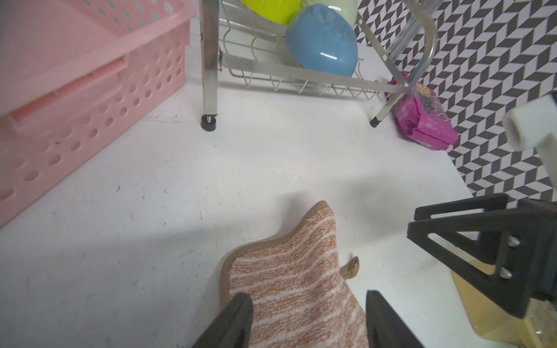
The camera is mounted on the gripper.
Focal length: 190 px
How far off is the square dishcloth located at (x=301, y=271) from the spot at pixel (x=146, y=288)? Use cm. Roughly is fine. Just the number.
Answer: 13
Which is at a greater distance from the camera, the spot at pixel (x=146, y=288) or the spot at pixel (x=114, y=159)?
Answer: spot at pixel (x=114, y=159)
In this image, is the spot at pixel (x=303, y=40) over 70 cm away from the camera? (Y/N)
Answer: N
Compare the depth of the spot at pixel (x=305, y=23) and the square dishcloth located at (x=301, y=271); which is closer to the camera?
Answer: square dishcloth located at (x=301, y=271)
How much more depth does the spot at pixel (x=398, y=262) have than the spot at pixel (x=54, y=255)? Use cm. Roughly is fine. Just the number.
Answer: 14
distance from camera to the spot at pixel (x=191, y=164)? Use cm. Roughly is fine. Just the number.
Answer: 21
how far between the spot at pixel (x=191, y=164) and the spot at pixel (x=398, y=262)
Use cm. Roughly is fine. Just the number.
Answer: 30
